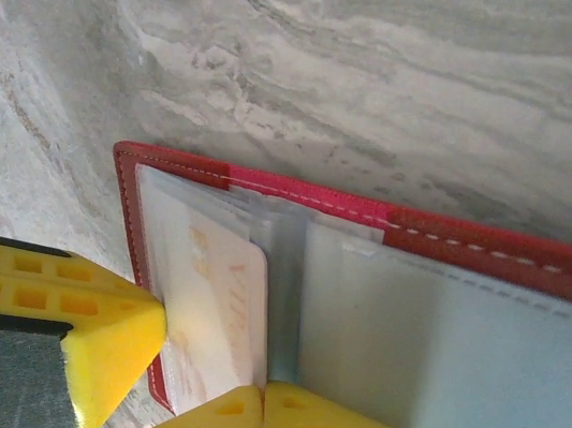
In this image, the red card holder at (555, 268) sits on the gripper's right.
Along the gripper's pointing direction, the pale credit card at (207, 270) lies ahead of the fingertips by 2.0 cm.
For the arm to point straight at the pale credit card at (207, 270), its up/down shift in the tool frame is 2.3 cm up.
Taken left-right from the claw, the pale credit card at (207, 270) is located 1.3 cm left.
